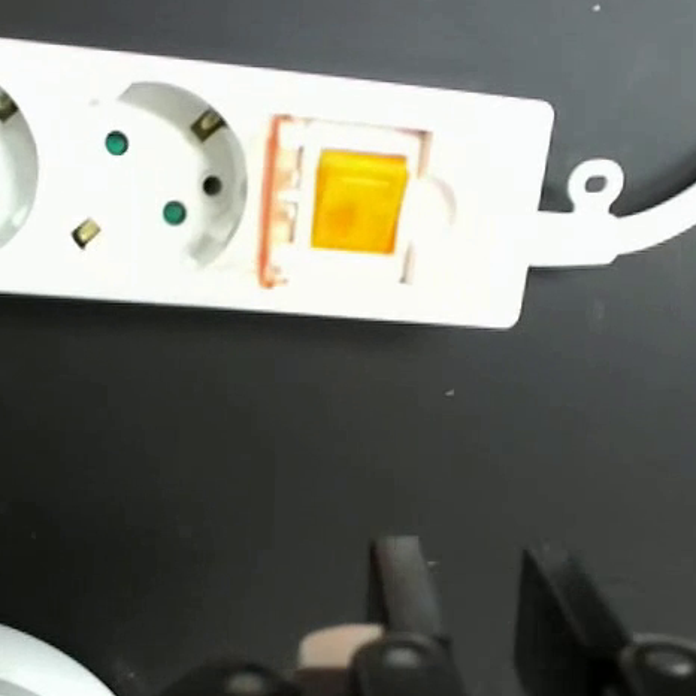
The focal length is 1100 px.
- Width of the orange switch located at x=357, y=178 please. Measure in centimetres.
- 1.9 centimetres.
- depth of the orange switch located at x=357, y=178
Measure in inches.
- 9.3 inches.
